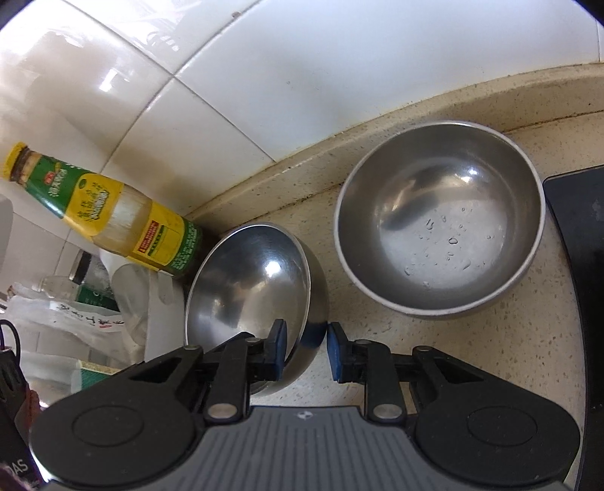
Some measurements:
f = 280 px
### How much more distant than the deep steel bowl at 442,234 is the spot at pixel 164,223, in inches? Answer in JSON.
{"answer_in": 3.6}

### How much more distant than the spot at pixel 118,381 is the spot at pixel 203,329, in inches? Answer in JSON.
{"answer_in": 4.8}

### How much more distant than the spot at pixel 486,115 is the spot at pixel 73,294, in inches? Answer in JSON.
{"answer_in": 7.1}

